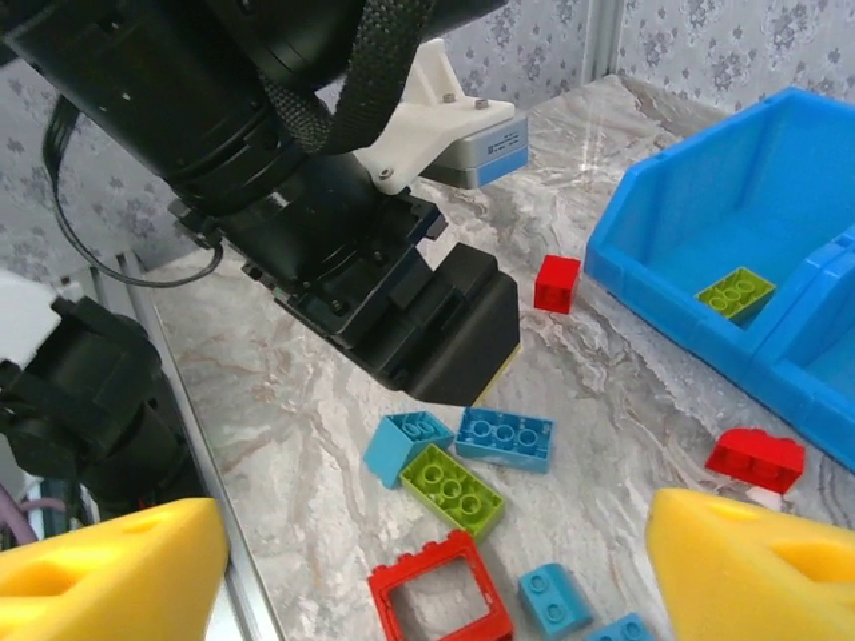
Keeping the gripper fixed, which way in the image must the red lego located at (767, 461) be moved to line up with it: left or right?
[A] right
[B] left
[B] left
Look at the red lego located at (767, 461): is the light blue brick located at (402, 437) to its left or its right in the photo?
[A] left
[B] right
[A] left
